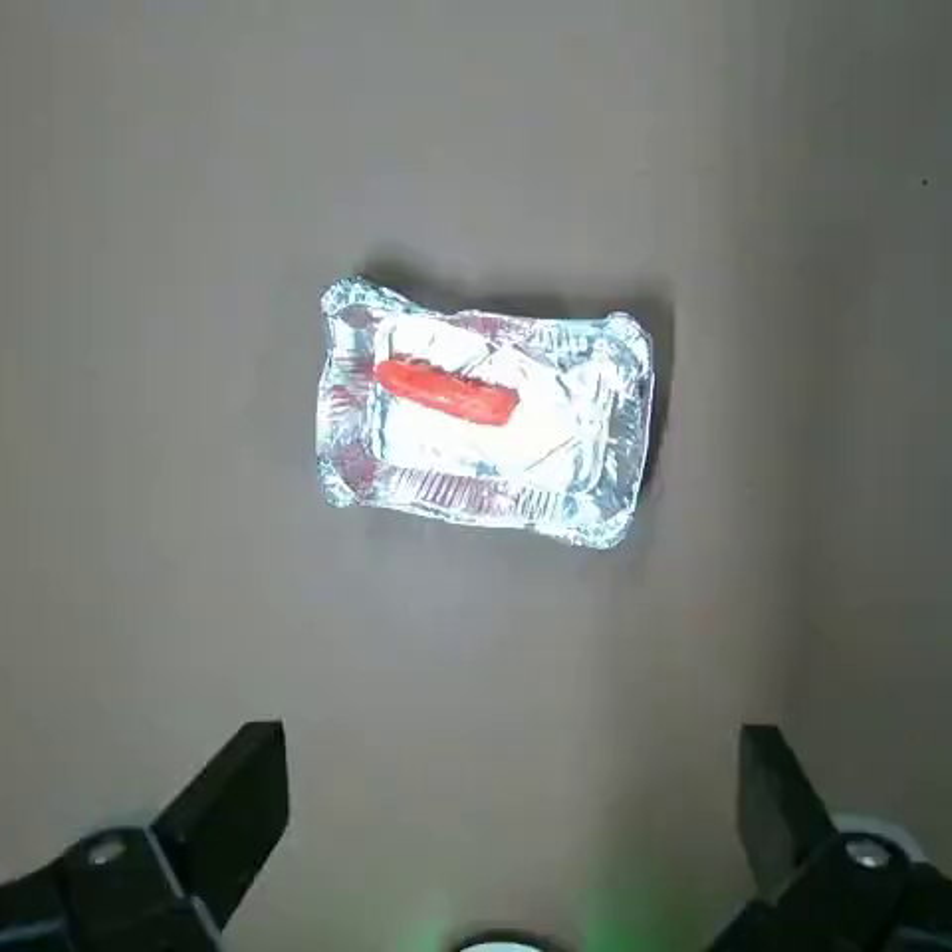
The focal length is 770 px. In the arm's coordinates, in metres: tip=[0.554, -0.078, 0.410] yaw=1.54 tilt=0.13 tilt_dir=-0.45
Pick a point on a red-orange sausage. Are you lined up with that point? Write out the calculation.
Red-orange sausage: pixel (478, 401)
Spot straight below the gripper: (586, 420)
Error right in the image ≈ -0.074 m
Error up in the image ≈ 0.014 m
Image right, in the arm's axes = (cos(yaw), sin(yaw)) = (cos(1.54), sin(1.54)) = (0.031, 1.000)
Image up, in the arm's axes = (-sin(yaw), cos(yaw)) = (-1.000, 0.031)
Move = error right × image right + error up × image up = -0.074 × (0.031, 1.000) + 0.014 × (-1.000, 0.031) = (-0.016, -0.074) m
Goal = tip + move = (0.554, -0.078) + (-0.016, -0.074) = (0.538, -0.152) m
Distance to move = √((-0.016)² + (-0.074)²) = 0.076 m
Lined up (within 0.02 m)? 0.076 ≥ 0.02, so no
